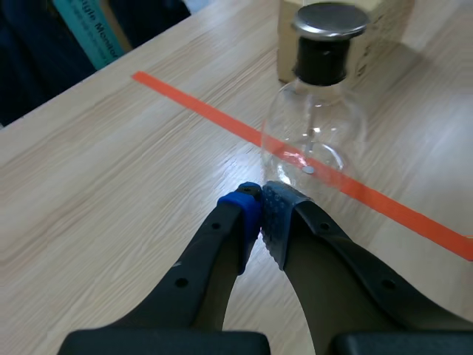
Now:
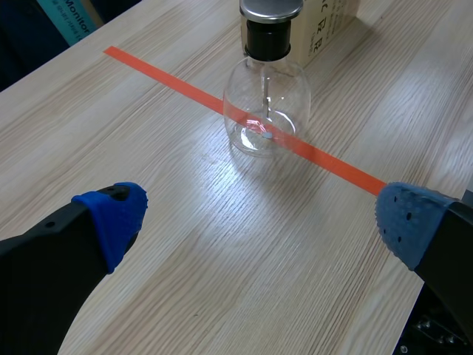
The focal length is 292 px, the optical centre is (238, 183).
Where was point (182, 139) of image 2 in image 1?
[211, 171]
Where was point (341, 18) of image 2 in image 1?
[387, 43]
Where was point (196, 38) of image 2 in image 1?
[228, 64]
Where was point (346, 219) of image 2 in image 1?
[411, 277]
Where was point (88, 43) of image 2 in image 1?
[115, 67]
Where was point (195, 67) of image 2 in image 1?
[226, 93]
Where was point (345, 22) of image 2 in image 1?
[389, 48]
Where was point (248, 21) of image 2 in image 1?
[301, 39]
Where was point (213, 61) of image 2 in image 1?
[245, 87]
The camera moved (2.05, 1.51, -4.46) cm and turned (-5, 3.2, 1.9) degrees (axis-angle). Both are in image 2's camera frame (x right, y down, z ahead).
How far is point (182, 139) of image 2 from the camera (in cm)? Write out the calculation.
In image 1: (211, 171)
Lens distortion: small
Corrected for the turn = (211, 171) rotated by (5, -3.2, -1.9) degrees = (193, 146)
Parallax in x = 193 - 182 = 11 px
Pixels from centre = 193 - 238 = -45 px
Depth = (focal length * move right - pixels from centre * move ahead) / parallax = (292 * 2.05 - (-45) * (-4.46)) / 11 = (598.6 - 200.7) / 11 = 397.9 / 11 = 36.2 cm
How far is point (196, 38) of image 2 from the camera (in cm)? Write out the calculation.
In image 1: (228, 64)
Lens distortion: small
Corrected for the turn = (228, 64) rotated by (5, -3.2, -1.9) degrees = (206, 33)
Parallax in x = 206 - 196 = 10 px
Pixels from centre = 206 - 238 = -32 px
Depth = (focal length * move right - pixels from centre * move ahead) / parallax = (292 * 2.05 - (-32) * (-4.46)) / 10 = (598.6 - 142.72) / 10 = 455.88 / 10 = 45.6 cm
